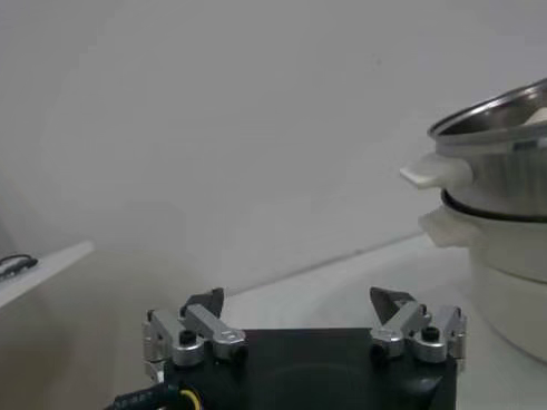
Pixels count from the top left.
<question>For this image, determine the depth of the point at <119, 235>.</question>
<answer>736 mm</answer>
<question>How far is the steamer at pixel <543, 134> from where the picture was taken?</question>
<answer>236 mm</answer>
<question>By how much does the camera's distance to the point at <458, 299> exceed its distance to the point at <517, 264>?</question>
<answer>163 mm</answer>
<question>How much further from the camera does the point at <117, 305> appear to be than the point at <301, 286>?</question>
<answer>116 mm</answer>
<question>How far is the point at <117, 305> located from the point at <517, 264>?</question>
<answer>732 mm</answer>
